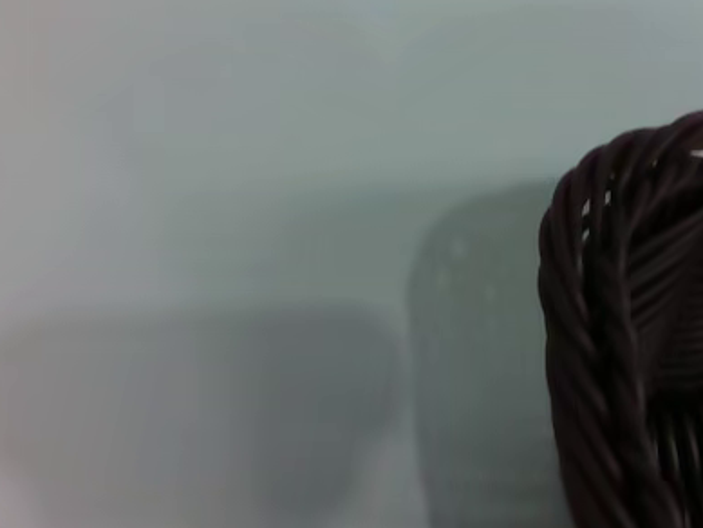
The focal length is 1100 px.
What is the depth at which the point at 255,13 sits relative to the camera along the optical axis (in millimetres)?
369

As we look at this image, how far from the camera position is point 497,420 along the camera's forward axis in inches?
12.52

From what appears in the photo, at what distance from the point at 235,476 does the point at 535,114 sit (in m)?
0.158

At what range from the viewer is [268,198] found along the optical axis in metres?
0.338

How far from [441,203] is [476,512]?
0.318ft

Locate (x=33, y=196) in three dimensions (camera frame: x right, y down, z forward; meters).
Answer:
(-0.093, -0.020, 0.326)

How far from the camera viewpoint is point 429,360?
1.057 ft

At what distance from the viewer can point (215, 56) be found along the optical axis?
359 millimetres

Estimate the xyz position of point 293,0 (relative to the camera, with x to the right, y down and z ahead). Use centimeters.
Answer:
(-2.0, -9.0, 37.4)

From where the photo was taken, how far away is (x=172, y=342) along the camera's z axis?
12.30 inches

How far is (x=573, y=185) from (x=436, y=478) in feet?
0.398

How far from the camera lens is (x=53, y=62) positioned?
34.8cm

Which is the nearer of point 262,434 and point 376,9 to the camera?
point 262,434

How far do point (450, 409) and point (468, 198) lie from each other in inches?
2.81

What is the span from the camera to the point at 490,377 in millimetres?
324

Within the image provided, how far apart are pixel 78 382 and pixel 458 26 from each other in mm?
177

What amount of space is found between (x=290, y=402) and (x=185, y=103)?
0.340 ft

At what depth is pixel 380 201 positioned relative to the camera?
1.127ft

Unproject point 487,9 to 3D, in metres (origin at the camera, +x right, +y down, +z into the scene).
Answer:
(0.048, -0.090, 0.386)
